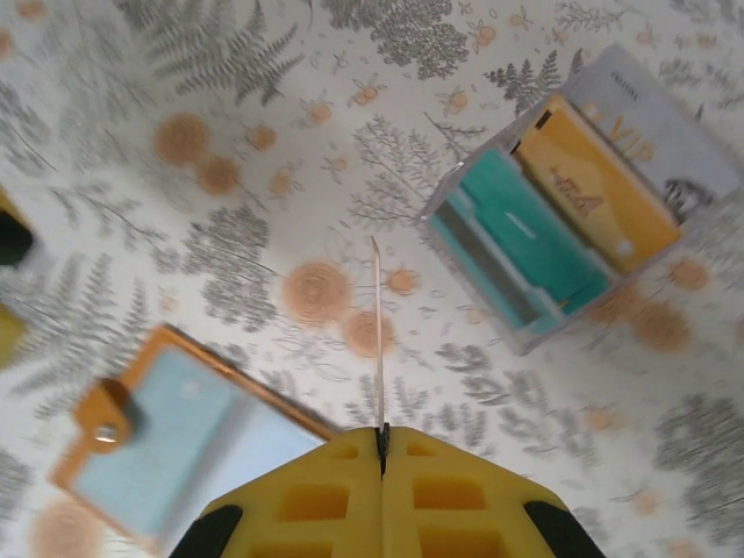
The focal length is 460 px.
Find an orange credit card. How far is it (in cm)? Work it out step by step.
Location: (587, 180)
Edge pixels: (534, 123), (654, 254)
Size in pixels = √((654 − 534)² + (254 − 123)²) = 178 px
Real size ≈ 9.1 cm
Depth = focal length × real size / size in pixels = 460 × 9.1 / 178 = 23.5 cm
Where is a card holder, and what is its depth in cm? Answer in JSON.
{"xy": [177, 433], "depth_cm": 25.6}
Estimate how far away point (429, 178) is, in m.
0.30
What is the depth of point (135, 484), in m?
0.25
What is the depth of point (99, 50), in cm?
33.4
